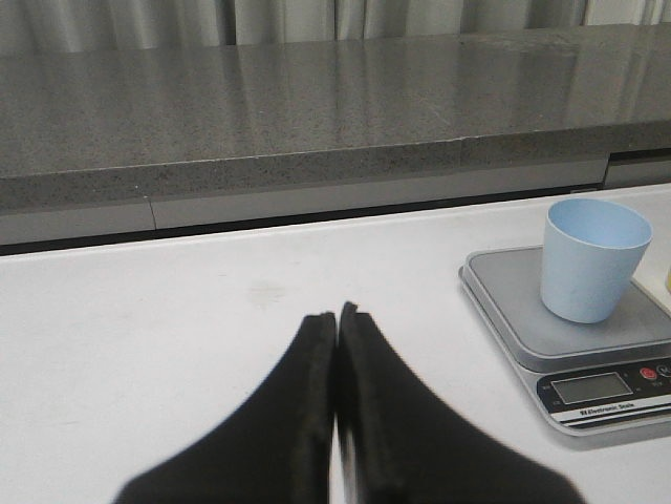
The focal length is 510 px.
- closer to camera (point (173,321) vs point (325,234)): point (173,321)
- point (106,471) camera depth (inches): 14.0
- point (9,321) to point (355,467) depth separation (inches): 16.2
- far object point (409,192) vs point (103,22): point (103,22)
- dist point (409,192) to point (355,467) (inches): 23.0
